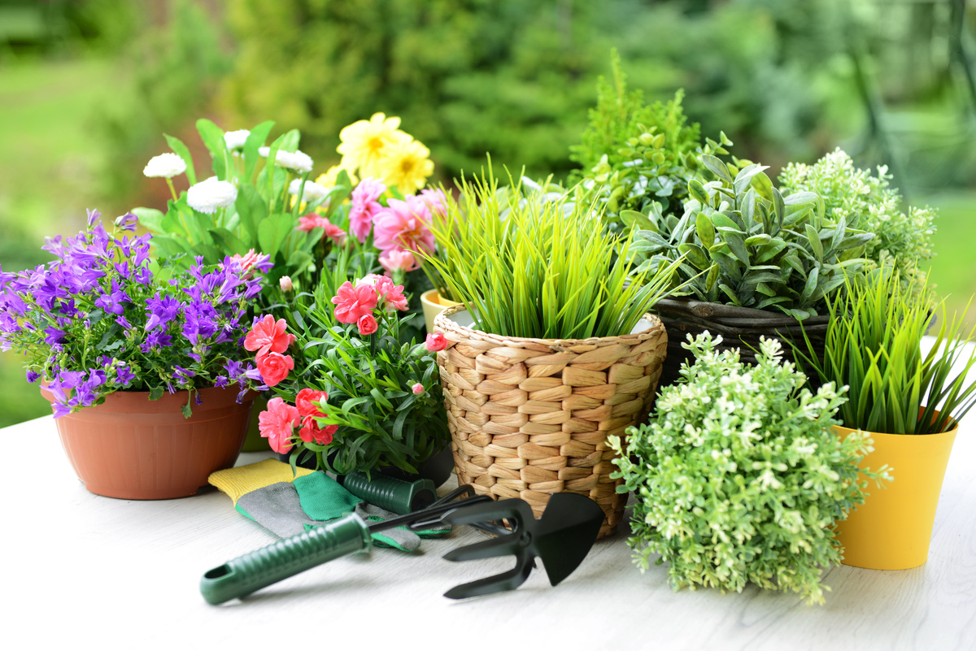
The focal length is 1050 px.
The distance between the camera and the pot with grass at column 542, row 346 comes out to 25.4 in.
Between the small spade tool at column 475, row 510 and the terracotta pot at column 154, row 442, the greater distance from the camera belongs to the terracotta pot.
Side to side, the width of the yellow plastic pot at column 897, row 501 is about 3.5 in.
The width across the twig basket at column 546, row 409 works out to 5.0 in.
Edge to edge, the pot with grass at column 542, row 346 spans 5.7 in.
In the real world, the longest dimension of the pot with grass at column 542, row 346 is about 9.1 in.
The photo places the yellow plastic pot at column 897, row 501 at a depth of 25.8 in.
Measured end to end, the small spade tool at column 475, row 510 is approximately 9.6 in.
